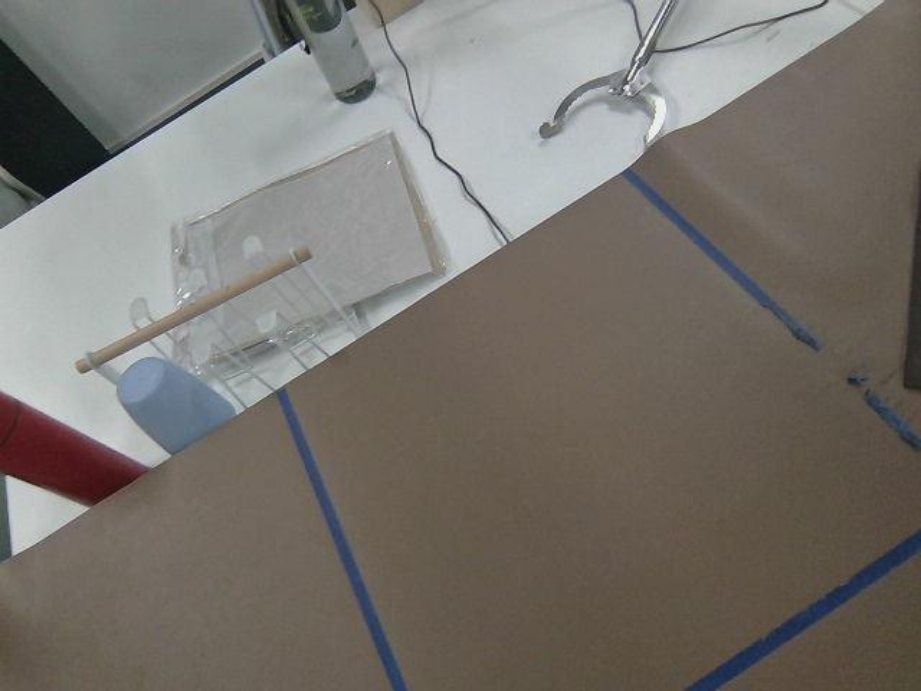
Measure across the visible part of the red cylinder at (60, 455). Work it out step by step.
Physical span ~ 5.8 cm
Edges: (44, 487), (74, 430)
Span in pixels = sqrt((74 - 44)**2 + (487 - 430)**2) = 64 px
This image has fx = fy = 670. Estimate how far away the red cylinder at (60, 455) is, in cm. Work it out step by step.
Depth = focal length * physical span / span in pixels = 670 * 5.8 / 64 = 60.7 cm
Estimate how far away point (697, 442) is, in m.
0.516
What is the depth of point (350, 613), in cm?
52.9
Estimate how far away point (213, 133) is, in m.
1.069
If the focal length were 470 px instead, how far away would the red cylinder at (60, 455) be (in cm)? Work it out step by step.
Depth = focal length * physical span / span in pixels = 470 * 5.8 / 64 = 42.6 cm
